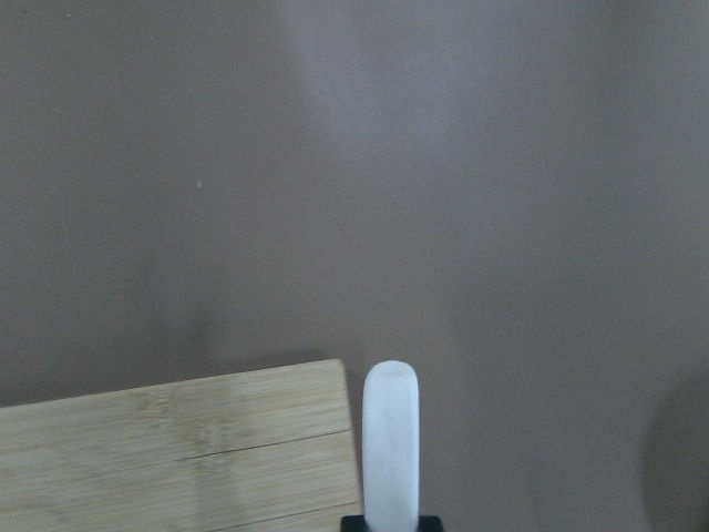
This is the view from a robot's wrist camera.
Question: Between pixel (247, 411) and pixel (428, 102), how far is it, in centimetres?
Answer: 20.9

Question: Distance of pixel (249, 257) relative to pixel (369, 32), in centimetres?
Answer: 16.6

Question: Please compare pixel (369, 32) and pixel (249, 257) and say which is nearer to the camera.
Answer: pixel (249, 257)

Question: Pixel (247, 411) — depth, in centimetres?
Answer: 23.6

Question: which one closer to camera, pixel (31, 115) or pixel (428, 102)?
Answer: pixel (31, 115)

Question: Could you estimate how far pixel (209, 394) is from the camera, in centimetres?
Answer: 23.5

